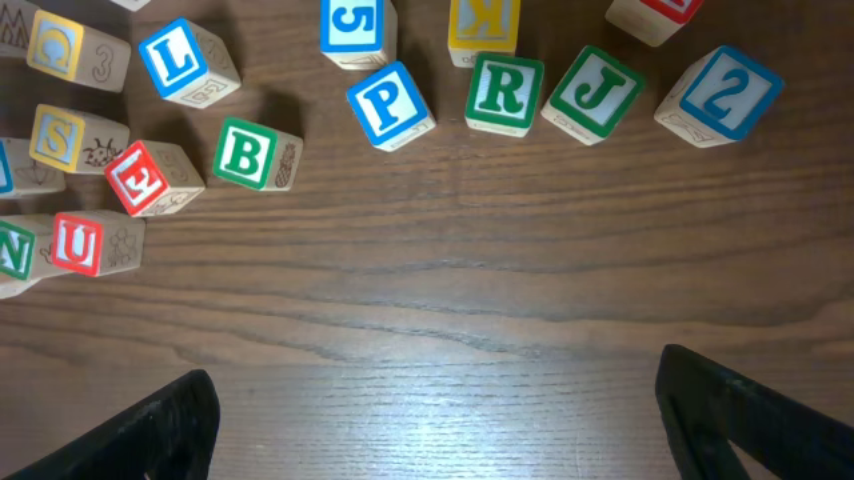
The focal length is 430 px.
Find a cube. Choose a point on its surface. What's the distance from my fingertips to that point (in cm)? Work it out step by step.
Where the fingertips would meet: at (421, 396), depth ≈ 9.5 cm
Cube: at (725, 92), depth ≈ 17.6 cm
Ahead = object depth - fingertip depth = 17.6 - 9.5 = 8.1 cm
Right of the fingertips ≈ 12.4 cm
Down from the fingertips ≈ -9.4 cm
Total distance = √(ahead² + right² + down²) = √(8.1² + 12.4² + (-9.4)²) = 17.5 cm
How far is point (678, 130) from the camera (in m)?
0.199
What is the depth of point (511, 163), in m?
0.222
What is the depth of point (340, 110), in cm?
23.2
